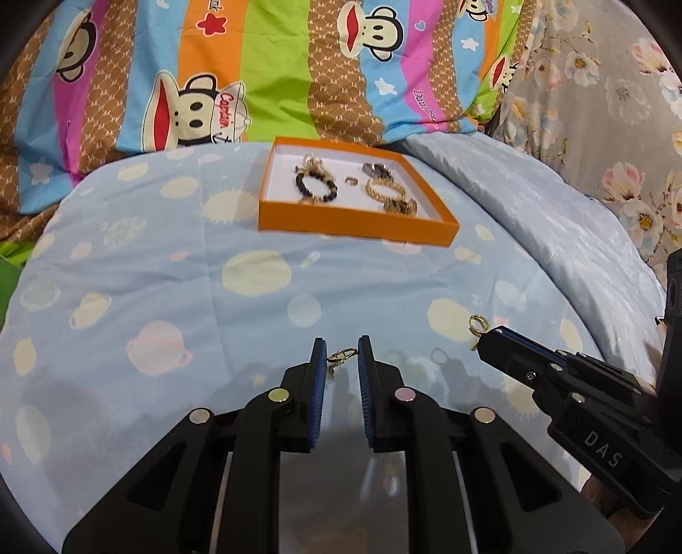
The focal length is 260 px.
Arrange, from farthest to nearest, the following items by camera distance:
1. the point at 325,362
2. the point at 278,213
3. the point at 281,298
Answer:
1. the point at 278,213
2. the point at 281,298
3. the point at 325,362

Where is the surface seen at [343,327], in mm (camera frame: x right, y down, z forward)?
(2, 36, 180)

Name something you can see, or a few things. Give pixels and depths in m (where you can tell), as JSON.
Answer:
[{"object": "small ring", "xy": [352, 181]}, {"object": "floral fabric", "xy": [597, 106]}, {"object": "black bead bracelet", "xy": [315, 187]}, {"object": "striped monkey-print quilt", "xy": [255, 72], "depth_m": 0.381}, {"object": "light blue planet-print cover", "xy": [170, 264], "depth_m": 0.181}, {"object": "gold chain bracelet", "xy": [385, 191]}]

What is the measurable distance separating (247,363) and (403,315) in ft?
0.395

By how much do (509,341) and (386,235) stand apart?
16.5 cm

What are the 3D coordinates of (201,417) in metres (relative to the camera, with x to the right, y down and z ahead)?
(-0.043, 0.044, 0.064)

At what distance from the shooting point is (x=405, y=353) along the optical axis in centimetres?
17.4

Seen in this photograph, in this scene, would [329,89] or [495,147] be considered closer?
[329,89]

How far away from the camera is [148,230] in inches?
7.91

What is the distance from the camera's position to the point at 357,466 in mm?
117

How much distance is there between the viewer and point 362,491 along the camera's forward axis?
10.7cm

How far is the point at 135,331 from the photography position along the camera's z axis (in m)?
0.137

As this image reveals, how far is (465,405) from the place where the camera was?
0.152m

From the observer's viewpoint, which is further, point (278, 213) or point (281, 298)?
point (278, 213)

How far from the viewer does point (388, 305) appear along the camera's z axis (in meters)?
0.202

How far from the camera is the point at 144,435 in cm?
9.6

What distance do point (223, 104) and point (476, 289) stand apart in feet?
1.723

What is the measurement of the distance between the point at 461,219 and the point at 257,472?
37.4 centimetres
